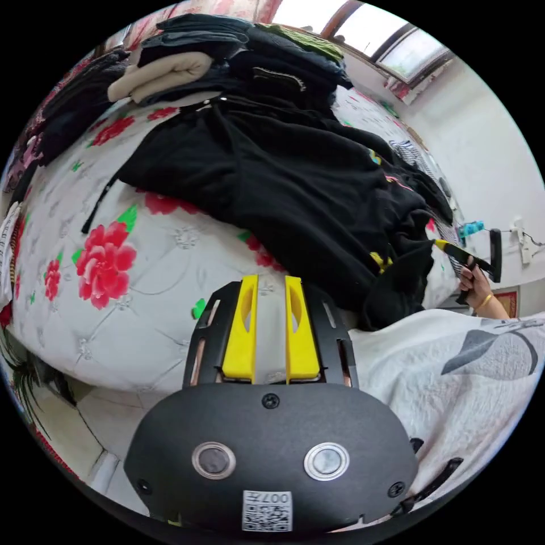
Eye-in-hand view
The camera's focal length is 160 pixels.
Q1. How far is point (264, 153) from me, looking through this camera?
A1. approximately 10.0 in

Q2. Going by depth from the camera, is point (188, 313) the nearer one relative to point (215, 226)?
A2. yes

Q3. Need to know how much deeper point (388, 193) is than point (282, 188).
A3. approximately 3.7 in

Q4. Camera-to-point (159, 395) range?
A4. approximately 7.1 in

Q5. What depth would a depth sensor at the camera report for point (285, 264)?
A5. approximately 10.2 in

